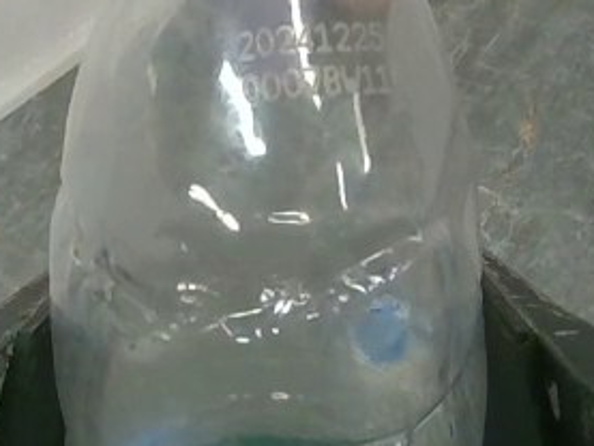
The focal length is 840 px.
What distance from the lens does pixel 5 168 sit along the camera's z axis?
67.3 cm

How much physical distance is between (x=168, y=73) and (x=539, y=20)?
2.073 ft

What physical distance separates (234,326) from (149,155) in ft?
0.066

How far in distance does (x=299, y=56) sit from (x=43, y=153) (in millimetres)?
626

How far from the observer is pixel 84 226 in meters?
0.095

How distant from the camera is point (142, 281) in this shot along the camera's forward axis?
8.9cm

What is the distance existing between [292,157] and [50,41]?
0.699 meters

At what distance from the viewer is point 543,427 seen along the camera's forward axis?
99 mm

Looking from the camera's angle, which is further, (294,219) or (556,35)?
(556,35)

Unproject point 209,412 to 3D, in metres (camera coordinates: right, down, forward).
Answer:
(-0.009, 0.020, 0.089)

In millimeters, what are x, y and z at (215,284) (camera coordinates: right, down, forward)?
(-8, 6, 87)

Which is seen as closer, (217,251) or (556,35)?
(217,251)

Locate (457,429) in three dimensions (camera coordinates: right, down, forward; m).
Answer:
(0.019, 0.024, 0.099)

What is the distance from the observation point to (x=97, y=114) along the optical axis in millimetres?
94

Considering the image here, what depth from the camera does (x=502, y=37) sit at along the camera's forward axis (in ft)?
2.171

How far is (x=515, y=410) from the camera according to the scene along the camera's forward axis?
10.9cm

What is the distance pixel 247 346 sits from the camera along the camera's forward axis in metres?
0.088

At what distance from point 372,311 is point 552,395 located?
24 millimetres

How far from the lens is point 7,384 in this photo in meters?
0.092
